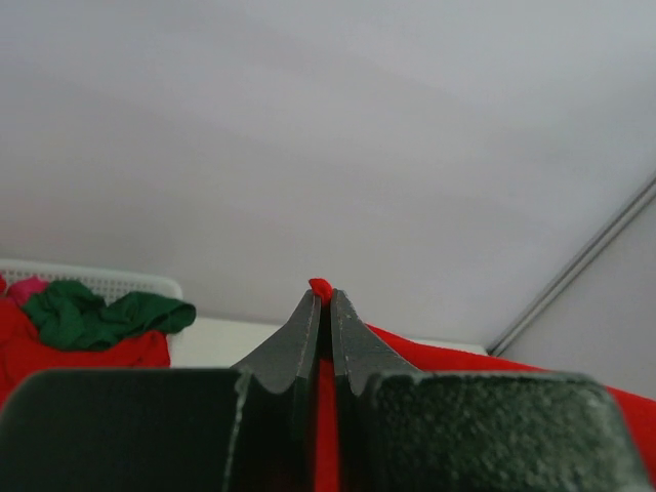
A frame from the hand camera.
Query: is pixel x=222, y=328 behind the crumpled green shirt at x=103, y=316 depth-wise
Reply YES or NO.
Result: YES
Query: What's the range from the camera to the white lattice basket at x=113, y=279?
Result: 69.4 centimetres
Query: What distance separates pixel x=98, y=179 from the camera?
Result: 61.3 centimetres
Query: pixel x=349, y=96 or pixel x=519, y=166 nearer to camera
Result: pixel x=349, y=96
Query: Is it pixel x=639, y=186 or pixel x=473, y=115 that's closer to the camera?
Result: pixel x=473, y=115
